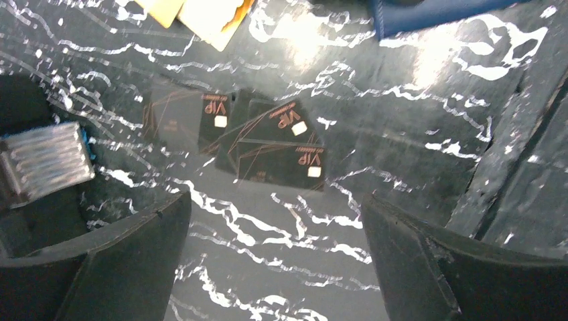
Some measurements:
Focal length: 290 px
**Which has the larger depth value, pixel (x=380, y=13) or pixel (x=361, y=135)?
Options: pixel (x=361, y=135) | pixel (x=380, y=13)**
pixel (x=361, y=135)

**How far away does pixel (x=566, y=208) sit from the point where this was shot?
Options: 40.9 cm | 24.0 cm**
24.0 cm

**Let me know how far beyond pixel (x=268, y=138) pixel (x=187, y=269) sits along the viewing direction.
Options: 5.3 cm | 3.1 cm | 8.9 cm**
8.9 cm

